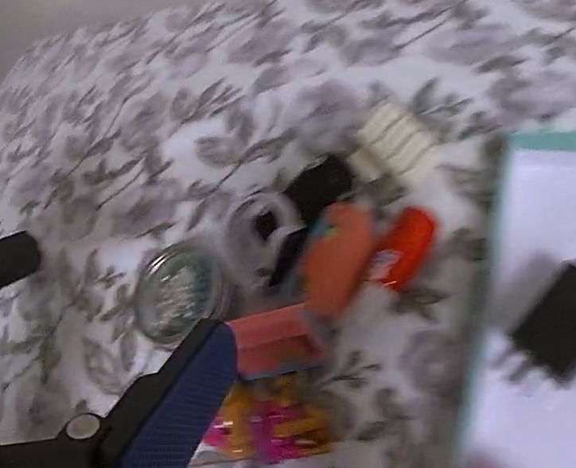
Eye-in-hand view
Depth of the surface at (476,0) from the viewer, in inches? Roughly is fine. Around 15 in.
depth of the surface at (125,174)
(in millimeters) I'd estimate 436 mm.
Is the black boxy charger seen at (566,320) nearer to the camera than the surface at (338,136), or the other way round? The black boxy charger seen at (566,320) is closer.
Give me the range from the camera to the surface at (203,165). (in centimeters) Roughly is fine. Approximately 40 cm.
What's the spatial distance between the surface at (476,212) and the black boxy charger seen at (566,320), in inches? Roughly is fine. approx 4 in
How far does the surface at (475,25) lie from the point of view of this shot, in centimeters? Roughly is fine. Somewhere near 36 cm.
